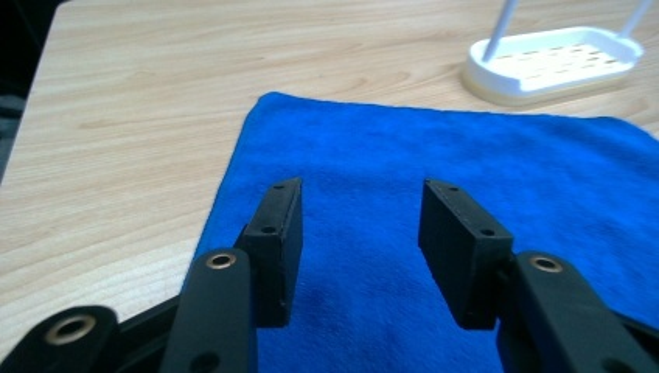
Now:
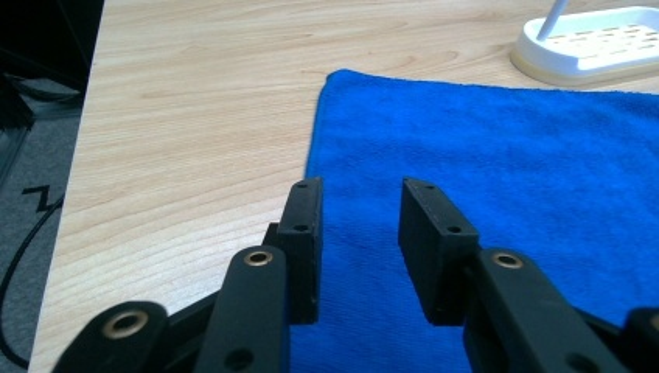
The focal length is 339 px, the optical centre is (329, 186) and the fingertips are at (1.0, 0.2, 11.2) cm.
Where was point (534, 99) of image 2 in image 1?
[463, 121]
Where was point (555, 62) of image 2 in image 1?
[499, 83]
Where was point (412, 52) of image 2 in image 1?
[363, 73]
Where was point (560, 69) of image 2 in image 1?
[504, 89]
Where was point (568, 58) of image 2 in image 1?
[509, 79]
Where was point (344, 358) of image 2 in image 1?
out of view
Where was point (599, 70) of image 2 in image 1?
[542, 90]
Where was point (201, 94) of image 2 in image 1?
[143, 122]
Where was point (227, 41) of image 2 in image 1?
[176, 65]
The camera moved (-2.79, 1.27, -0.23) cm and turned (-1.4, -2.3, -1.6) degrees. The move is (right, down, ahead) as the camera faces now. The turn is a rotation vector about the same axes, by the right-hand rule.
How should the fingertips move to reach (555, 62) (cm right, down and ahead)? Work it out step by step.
Match in image 1: (499, 83)
Lens distortion: small
Corrected for the turn = (499, 83) rotated by (1.4, 2.3, 1.6) degrees = (521, 77)
Disparity in x = 521 - 555 = -34 px
Pixels from centre = 521 - 329 = 192 px
Depth = (focal length × move right - pixels from centre × move ahead) / disparity = (339 × (-2.79) - 192 × (-0.23)) / (-34) = (-945.81 - (-44.16)) / (-34) = -901.65 / (-34) = 26.5 cm
Right of the camera ≈ 17.9 cm
Down from the camera ≈ -9.8 cm
Offset = (right, down, depth) - fingertips = (17.9, -9.8, 26.5) - (1.0, 0.2, 11.2) = (16.9, -10.0, 15.3) cm
If I closed now, would that point be between the fingertips? no
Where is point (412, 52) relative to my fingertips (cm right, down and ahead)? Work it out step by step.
Match in image 1: (363, 73)
Lens distortion: small
Corrected for the turn = (363, 73) rotated by (1.4, 2.3, 1.6) degrees = (380, 64)
Disparity in x = 380 - 412 = -32 px
Pixels from centre = 380 - 329 = 51 px
Depth = (focal length × move right - pixels from centre × move ahead) / disparity = (339 × (-2.79) - 51 × (-0.23)) / (-32) = (-945.81 - (-11.73)) / (-32) = -934.08 / (-32) = 29.2 cm
Right of the camera ≈ 7.2 cm
Down from the camera ≈ -11.7 cm
Offset = (right, down, depth) - fingertips = (7.2, -11.7, 29.2) - (1.0, 0.2, 11.2) = (6.2, -11.9, 18.0) cm
If I closed now, would that point be between the fingertips? no
